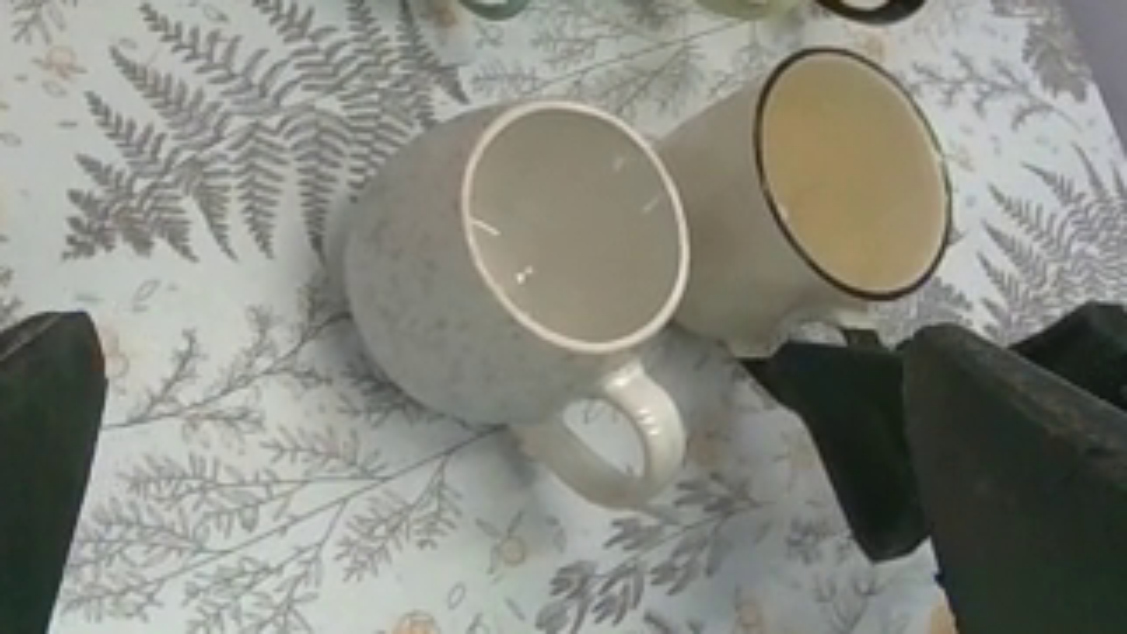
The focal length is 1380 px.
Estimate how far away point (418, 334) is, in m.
0.40
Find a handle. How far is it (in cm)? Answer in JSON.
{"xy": [628, 387], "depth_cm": 40.2}
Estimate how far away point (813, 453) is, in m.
0.53
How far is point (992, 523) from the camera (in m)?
0.12
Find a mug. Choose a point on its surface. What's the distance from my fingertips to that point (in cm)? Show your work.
Where the fingertips would meet: pixel (499, 354), depth ≈ 14.9 cm
Mug: pixel (519, 236), depth ≈ 45.4 cm
Ahead = object depth - fingertip depth = 45.4 - 14.9 = 30.5 cm
Right of the fingertips ≈ 0.4 cm
Down from the fingertips ≈ -0.2 cm
Distance = √(ahead² + right² + down²) = √(30.5² + 0.4² + (-0.2)²) = 30.5 cm
